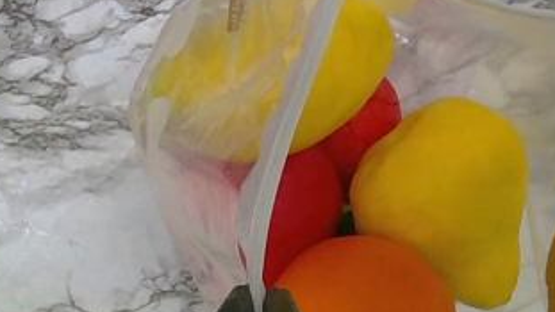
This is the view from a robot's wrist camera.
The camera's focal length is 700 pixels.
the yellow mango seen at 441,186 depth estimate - 0.261 m
